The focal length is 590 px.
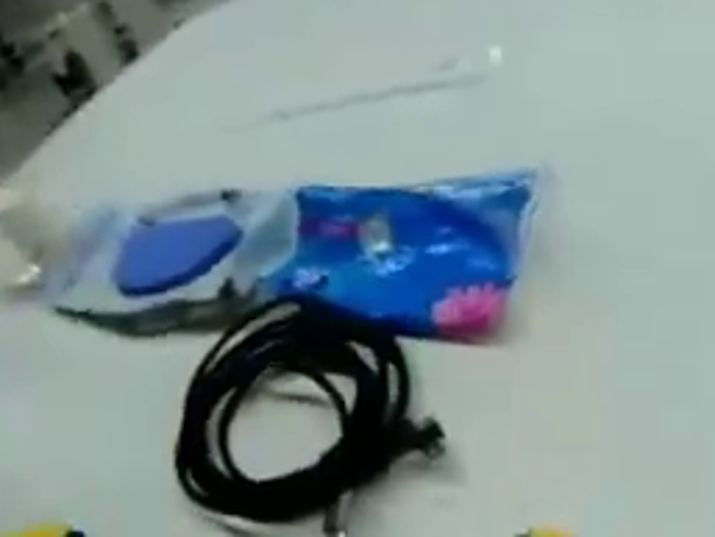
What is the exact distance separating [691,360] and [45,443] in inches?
13.19

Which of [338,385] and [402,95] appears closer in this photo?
[338,385]

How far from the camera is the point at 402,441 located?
0.693 feet

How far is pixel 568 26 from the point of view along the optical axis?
445 millimetres

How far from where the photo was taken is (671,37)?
1.230 feet

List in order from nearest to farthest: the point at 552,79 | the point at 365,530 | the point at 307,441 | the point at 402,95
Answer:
the point at 365,530 < the point at 307,441 < the point at 552,79 < the point at 402,95

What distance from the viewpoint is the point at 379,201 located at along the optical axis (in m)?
0.300

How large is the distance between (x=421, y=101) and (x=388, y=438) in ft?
0.966

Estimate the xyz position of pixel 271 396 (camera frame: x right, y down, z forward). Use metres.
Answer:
(-0.040, 0.060, 0.270)

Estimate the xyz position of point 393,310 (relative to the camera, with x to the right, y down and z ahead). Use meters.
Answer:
(0.017, 0.019, 0.270)

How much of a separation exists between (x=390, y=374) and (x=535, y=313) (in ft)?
0.225

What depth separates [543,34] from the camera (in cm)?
44.8

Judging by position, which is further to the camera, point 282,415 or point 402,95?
point 402,95

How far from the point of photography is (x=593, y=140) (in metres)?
0.321

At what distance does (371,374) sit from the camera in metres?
0.243

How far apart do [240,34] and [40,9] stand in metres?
4.573

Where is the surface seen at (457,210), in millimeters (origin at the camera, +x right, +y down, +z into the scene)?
(49, -28, 283)

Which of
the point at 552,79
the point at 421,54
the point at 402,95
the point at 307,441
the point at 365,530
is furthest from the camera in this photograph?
the point at 421,54

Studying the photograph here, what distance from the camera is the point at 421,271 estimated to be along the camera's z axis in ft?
0.907

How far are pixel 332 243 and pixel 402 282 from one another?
0.155 feet

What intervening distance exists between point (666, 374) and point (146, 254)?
0.334m

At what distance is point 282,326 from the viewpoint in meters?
0.285
